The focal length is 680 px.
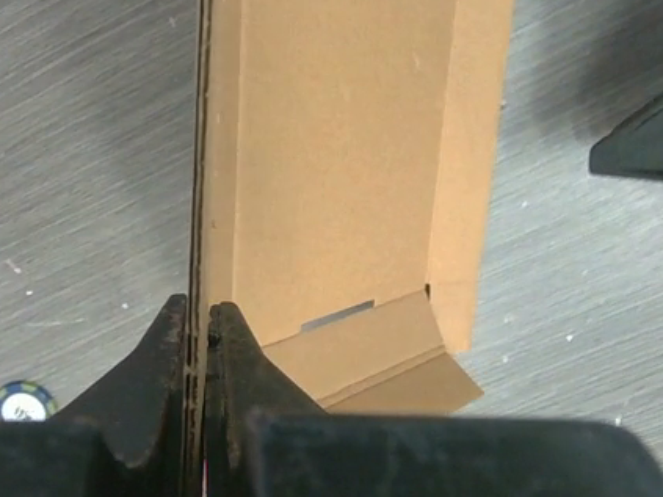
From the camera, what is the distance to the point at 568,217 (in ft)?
1.22

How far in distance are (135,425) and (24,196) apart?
0.31 m

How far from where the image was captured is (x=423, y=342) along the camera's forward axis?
371mm

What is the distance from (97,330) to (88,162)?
0.10 meters

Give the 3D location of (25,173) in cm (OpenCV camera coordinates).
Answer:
(-16.6, -4.1, 34.5)

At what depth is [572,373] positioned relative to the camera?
396 mm

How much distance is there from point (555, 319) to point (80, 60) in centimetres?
28.5

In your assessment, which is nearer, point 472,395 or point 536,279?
point 472,395

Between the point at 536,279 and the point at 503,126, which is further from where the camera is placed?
the point at 536,279

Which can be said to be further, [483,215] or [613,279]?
[613,279]

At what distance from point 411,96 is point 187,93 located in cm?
11.2

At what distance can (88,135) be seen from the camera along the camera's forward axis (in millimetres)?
343

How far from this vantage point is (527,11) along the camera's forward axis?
13.49 inches

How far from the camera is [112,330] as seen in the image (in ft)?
1.23

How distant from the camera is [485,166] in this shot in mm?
346

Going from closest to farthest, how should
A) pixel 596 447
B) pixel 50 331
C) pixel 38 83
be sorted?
pixel 596 447
pixel 38 83
pixel 50 331

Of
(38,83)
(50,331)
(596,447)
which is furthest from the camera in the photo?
(50,331)

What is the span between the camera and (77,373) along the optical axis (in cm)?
37.9

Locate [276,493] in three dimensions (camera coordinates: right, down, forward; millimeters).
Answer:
(-3, 12, 33)

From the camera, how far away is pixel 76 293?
1.201ft

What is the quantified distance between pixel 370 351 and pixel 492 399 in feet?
0.31

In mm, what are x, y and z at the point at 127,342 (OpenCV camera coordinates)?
(-117, 54, 376)
